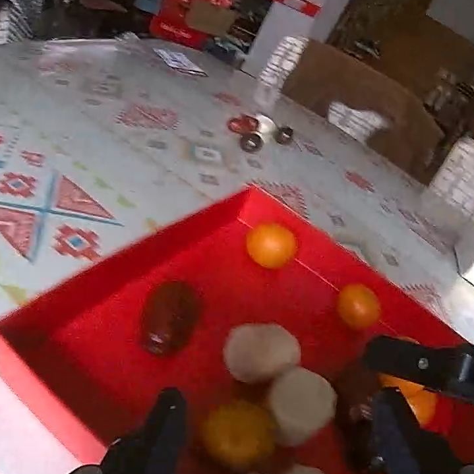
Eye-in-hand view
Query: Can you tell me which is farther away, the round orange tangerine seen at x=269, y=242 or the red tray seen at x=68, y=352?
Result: the round orange tangerine
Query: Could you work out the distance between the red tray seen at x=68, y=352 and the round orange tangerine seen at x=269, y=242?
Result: roughly 16 cm
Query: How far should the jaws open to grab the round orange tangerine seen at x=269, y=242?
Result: roughly 3 cm
